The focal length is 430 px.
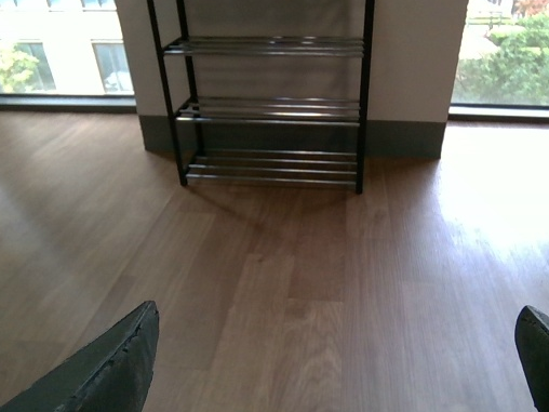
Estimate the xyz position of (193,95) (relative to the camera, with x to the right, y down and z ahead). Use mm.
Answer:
(-239, -329, 1315)

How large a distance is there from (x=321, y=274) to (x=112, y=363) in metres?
0.814

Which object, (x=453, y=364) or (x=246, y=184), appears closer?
(x=453, y=364)

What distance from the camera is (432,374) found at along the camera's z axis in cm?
66.0

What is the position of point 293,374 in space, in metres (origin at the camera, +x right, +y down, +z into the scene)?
(0.030, 0.268, 0.674)

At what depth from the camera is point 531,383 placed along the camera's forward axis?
88 mm

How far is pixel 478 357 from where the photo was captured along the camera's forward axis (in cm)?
68.3

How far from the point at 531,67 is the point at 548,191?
0.594m

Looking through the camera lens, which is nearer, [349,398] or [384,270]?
[349,398]

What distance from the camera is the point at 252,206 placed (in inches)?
44.01

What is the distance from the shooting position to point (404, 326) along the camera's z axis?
29.42 inches

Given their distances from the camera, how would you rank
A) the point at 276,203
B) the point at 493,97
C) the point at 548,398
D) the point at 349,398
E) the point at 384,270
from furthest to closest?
the point at 493,97, the point at 276,203, the point at 384,270, the point at 349,398, the point at 548,398

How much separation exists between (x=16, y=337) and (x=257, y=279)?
1.435ft

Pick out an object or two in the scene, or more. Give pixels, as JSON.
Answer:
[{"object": "grey skirting", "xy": [400, 137]}, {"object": "shoe rack", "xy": [271, 107]}]

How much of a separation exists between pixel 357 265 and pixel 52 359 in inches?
22.94

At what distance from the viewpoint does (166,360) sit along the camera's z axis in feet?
2.327

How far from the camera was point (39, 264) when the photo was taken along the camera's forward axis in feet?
3.099

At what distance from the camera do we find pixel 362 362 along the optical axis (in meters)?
0.686
